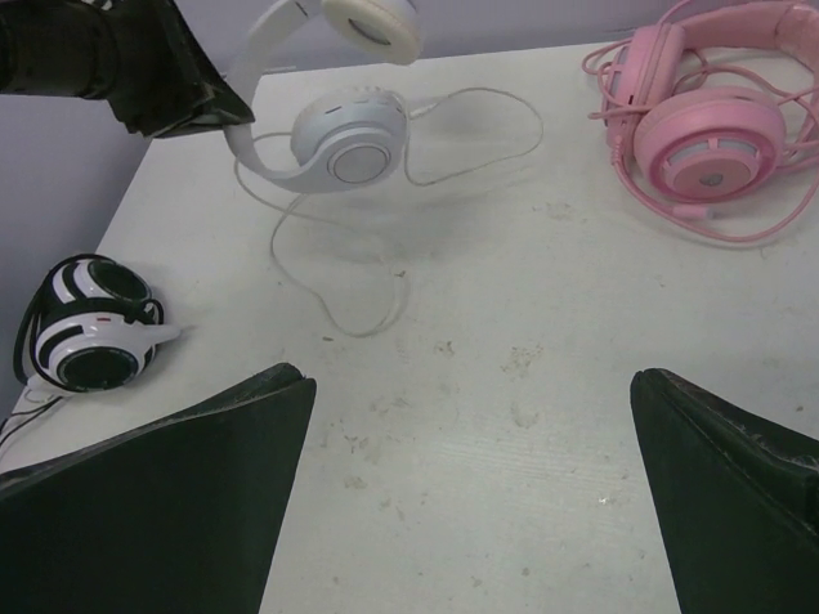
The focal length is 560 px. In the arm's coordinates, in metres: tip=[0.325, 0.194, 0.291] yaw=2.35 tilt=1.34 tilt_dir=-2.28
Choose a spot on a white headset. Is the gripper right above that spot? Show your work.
White headset: at (349, 134)
Spot straight below the gripper: (608, 504)
Gap right in the image ≈ -0.147 m
Gap up in the image ≈ 0.253 m
Image right, in the arm's axes = (cos(yaw), sin(yaw)) = (cos(2.35), sin(2.35)) = (-0.703, 0.711)
Image up, in the arm's axes = (-sin(yaw), cos(yaw)) = (-0.711, -0.703)
Move = gap right × image right + gap up × image up = -0.147 × (-0.703, 0.711) + 0.253 × (-0.711, -0.703) = (-0.077, -0.282) m
Goal = tip + move = (0.325, 0.194) + (-0.077, -0.282) = (0.248, -0.088) m
Distance to move = √((-0.077)² + (-0.282)²) = 0.292 m
Lined up (within 0.02 m)? 0.292 ≥ 0.02, so no
